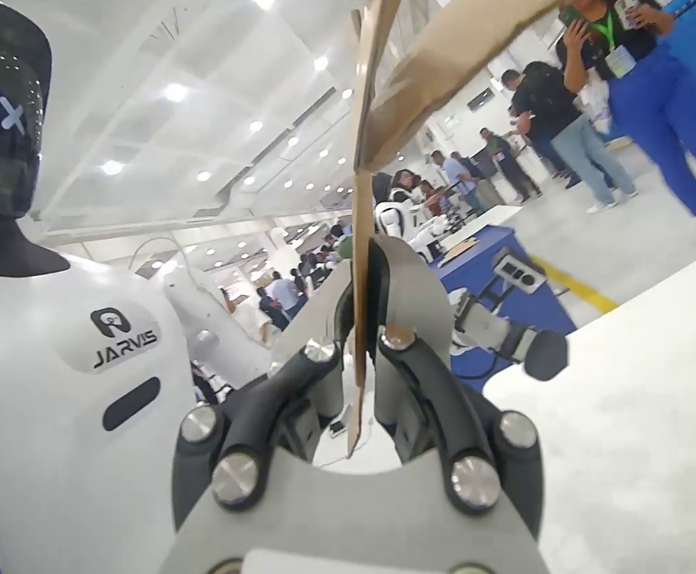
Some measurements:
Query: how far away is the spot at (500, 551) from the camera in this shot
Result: Maybe 0.051 m.
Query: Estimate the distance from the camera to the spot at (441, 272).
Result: It's 1.426 m away.
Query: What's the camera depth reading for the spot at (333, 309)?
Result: I'd say 0.105 m.
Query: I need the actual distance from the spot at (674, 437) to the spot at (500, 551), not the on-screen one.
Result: Approximately 0.540 m.
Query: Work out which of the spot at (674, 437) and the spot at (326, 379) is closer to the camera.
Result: The spot at (326, 379) is in front.
